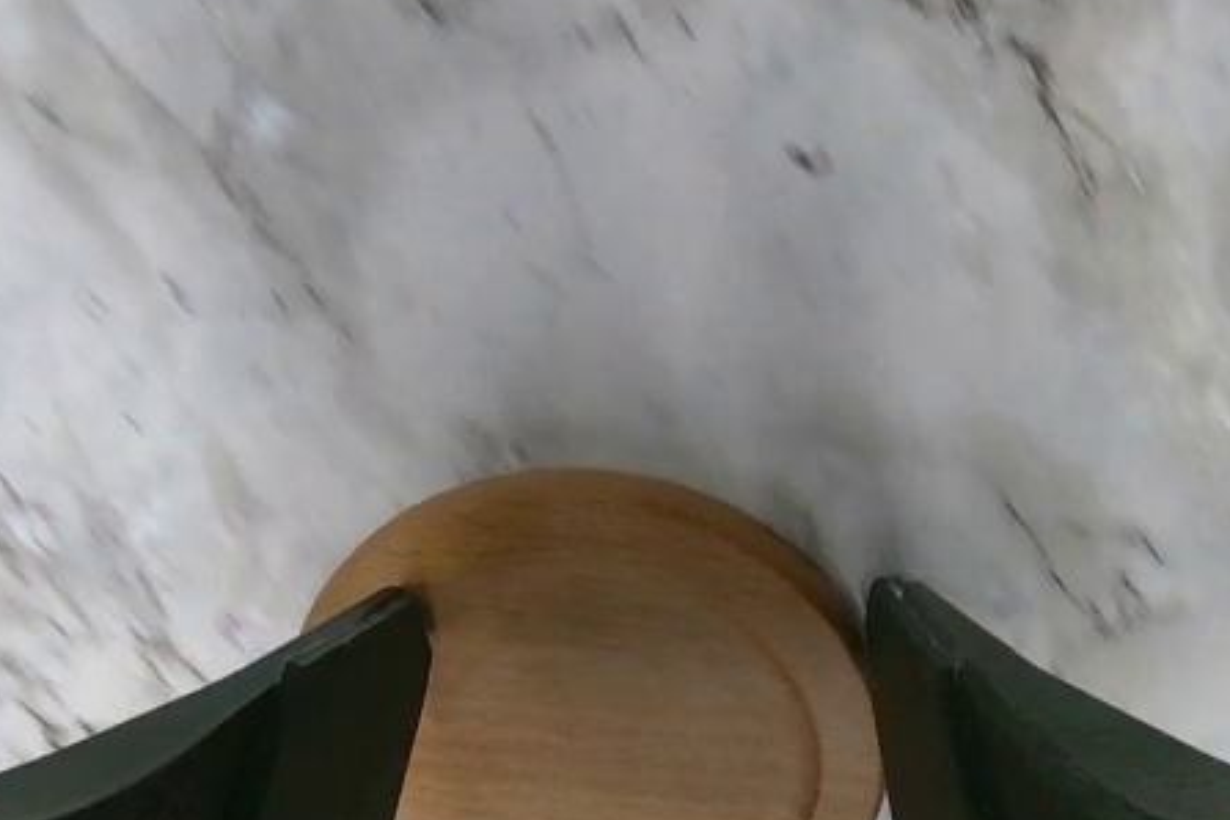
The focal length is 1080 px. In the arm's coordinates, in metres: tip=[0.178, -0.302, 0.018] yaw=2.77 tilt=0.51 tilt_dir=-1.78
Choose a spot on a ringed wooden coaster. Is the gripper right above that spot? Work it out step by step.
Ringed wooden coaster: at (645, 782)
Where the gripper would land: (643, 608)
Gap right in the image: about 0.000 m
Gap up in the image: about -0.028 m
Image right, in the arm's axes = (cos(yaw), sin(yaw)) = (cos(2.77), sin(2.77)) = (-0.932, 0.363)
Image up, in the arm's axes = (-sin(yaw), cos(yaw)) = (-0.363, -0.932)
Move = gap right * image right + gap up * image up = 0.000 * (-0.932, 0.363) + (-0.028) * (-0.363, -0.932) = (0.010, 0.026) m
Target = tip + move = (0.178, -0.302) + (0.010, 0.026) = (0.188, -0.276) m
Distance to move = sqrt(0.010^2 + 0.026^2) = 0.028 m
Lined up (within 0.02 m)? 0.028 >= 0.02, so no
